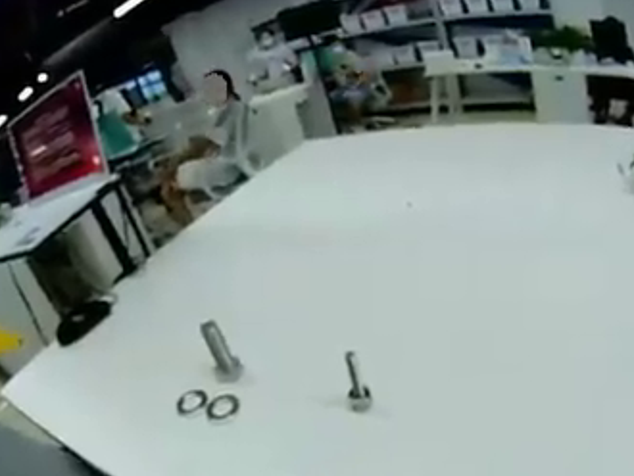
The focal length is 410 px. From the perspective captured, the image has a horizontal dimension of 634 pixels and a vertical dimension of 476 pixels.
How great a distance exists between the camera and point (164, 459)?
315 millimetres

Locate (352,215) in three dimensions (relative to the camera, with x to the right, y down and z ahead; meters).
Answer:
(0.063, -0.039, 0.717)

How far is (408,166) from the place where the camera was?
0.906 m

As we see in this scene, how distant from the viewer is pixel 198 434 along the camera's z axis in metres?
0.338

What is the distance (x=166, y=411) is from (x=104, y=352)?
203 millimetres

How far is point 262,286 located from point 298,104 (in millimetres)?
3861

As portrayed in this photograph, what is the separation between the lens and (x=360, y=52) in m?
5.285

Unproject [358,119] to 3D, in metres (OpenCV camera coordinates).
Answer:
(0.522, -1.384, 4.641)

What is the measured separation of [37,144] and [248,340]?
30.35 inches

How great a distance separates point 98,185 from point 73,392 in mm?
464

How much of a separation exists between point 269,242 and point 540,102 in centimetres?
281.4

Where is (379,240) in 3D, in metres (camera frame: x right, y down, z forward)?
(0.094, 0.003, 0.608)

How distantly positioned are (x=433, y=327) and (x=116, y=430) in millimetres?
357

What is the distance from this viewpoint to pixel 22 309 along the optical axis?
187.6 cm

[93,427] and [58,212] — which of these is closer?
[93,427]

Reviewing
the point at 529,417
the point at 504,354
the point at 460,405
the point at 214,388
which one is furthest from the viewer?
the point at 214,388

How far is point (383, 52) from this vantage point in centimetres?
516.6

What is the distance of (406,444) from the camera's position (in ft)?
0.945

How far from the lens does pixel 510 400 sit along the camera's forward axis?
300 mm

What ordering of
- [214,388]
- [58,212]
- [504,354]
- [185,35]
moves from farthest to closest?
[185,35], [58,212], [214,388], [504,354]

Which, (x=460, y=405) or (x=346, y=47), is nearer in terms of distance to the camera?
(x=460, y=405)

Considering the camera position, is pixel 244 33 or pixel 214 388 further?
pixel 244 33

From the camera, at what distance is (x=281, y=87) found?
196.36 inches
